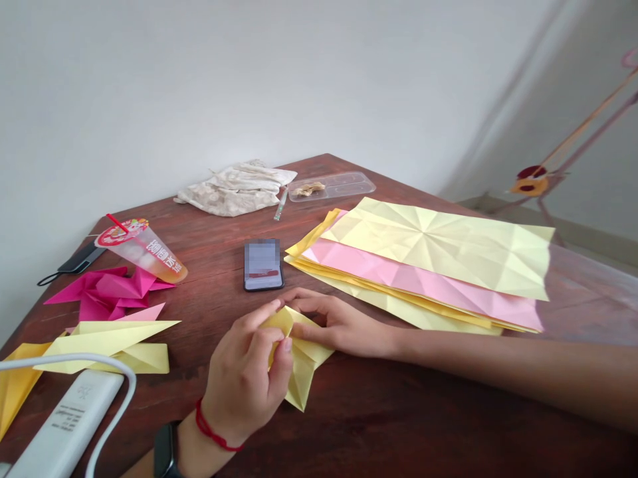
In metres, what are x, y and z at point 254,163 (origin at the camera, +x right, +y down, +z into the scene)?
(-0.234, -0.376, 0.739)

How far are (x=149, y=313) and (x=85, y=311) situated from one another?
15.3 centimetres

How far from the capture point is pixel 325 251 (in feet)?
1.342

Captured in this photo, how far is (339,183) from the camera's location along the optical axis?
0.647m

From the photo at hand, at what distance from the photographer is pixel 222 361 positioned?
193mm

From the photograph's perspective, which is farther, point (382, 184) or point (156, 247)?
point (382, 184)

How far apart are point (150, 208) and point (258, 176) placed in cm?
45.5

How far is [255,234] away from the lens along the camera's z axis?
47.6 centimetres

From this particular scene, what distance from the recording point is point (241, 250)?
1.423 ft

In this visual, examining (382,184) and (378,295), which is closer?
(378,295)

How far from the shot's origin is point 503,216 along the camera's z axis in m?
1.462

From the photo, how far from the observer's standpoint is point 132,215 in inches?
23.45

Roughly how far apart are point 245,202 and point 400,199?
372 mm

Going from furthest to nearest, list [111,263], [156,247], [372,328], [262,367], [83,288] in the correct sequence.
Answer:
[111,263] → [83,288] → [156,247] → [372,328] → [262,367]

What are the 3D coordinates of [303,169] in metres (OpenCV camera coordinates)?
(-0.060, -0.336, 0.768)

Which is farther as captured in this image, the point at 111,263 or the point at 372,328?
the point at 111,263

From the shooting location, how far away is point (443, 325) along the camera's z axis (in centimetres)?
32.7

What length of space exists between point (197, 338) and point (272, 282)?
0.167m

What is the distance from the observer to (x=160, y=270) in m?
0.344

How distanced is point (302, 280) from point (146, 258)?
30.5 cm

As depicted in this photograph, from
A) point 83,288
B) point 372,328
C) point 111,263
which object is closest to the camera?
point 372,328

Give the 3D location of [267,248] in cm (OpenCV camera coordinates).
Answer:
(-10.3, 2.7, 41.4)

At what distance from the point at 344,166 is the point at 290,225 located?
1.317 feet
